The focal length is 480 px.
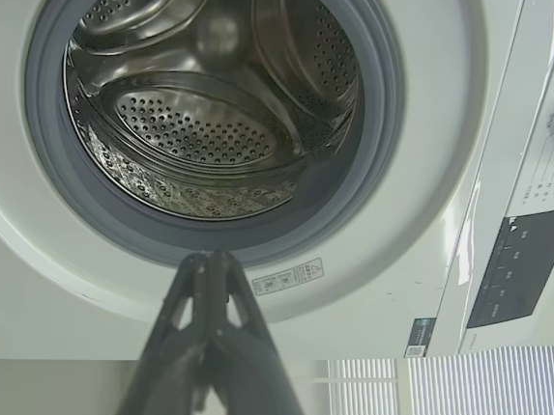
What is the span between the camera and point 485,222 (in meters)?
0.507

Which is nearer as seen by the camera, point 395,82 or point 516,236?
point 395,82

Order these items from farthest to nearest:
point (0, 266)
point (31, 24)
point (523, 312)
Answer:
point (523, 312) > point (0, 266) > point (31, 24)

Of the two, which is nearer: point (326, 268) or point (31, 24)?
point (31, 24)

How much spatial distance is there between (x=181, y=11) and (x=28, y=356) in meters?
0.556

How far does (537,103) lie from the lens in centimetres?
44.7

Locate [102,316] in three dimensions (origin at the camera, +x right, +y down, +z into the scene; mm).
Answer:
(-209, 130, 539)

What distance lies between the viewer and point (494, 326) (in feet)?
1.949

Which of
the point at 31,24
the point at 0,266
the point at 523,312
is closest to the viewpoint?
the point at 31,24

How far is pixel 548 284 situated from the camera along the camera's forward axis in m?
0.584

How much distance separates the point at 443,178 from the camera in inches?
18.89

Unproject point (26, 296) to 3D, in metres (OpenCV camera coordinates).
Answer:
(-0.292, 0.104, 0.519)

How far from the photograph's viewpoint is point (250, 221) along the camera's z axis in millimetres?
549

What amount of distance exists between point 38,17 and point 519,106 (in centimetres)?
42.3

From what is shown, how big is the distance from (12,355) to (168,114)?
461 millimetres

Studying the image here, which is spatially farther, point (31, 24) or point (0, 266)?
point (0, 266)

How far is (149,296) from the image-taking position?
0.548 m

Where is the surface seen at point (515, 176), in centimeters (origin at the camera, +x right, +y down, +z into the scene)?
(22.6, -2.9, 48.5)

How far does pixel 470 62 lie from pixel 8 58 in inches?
15.62

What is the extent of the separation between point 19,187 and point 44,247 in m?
0.077

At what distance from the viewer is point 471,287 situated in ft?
1.805

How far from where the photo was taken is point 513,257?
1.774 feet

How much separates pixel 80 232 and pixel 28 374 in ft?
2.307
